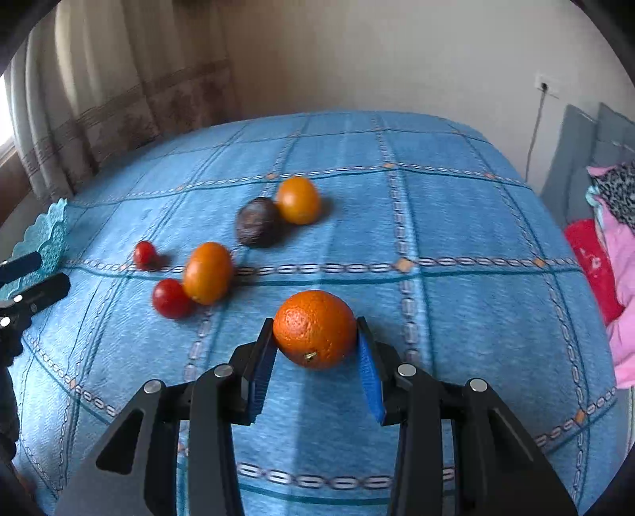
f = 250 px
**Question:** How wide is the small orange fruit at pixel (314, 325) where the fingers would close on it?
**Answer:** 0.036 m

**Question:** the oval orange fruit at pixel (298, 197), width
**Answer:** 0.034 m

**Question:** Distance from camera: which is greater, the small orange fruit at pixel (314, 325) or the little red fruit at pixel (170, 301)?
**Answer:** The little red fruit

